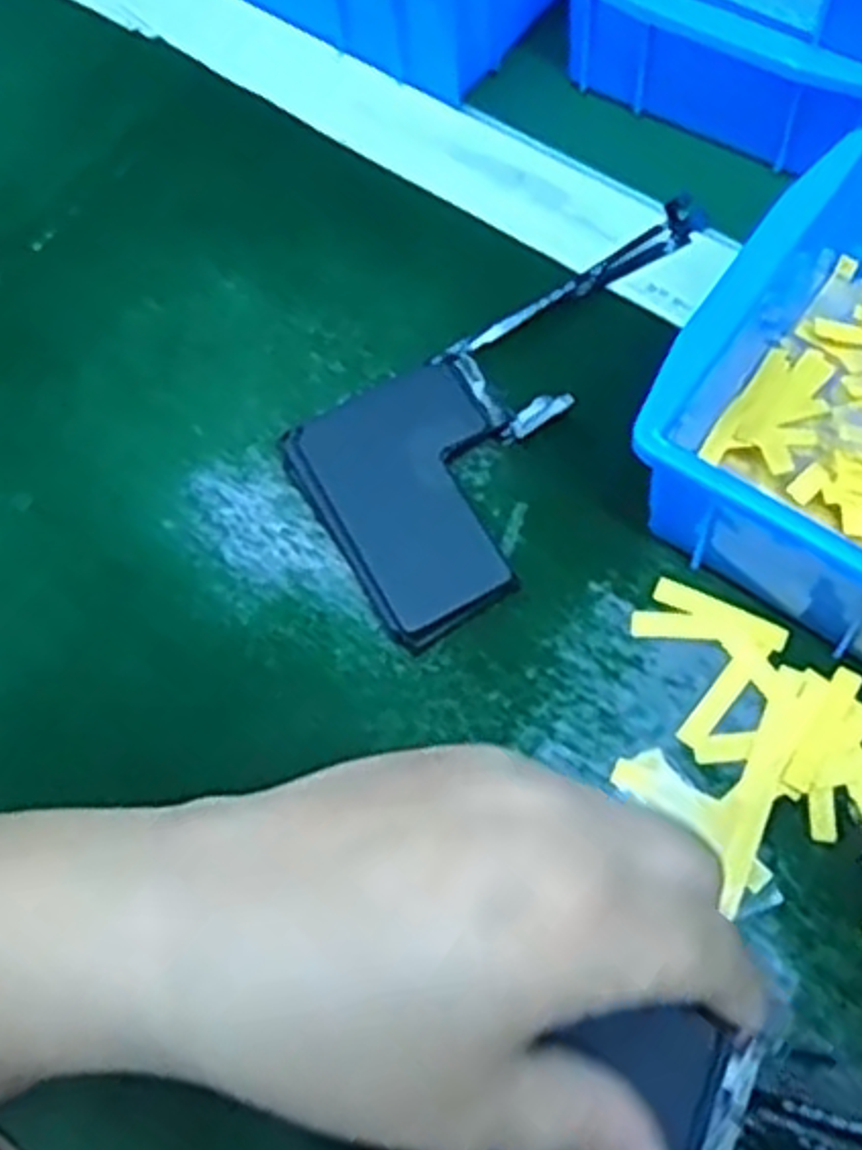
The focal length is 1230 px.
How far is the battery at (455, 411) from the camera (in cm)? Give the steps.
Edge pixels: (289, 475), (695, 223)
Physical span ≈ 15.2 cm
Span in pixels = √((695 - 289)² + (475 - 223)²) = 478 px
Depth = focal length × physical span / span in pixels = 1230 × 15.2 / 478 = 39.1 cm
